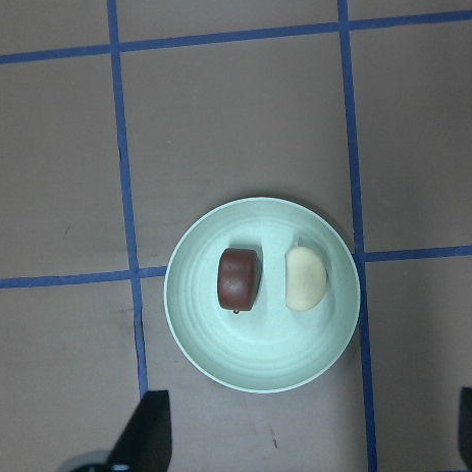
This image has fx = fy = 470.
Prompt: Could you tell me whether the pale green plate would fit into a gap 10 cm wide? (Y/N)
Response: N

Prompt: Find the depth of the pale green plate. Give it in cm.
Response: 50.8

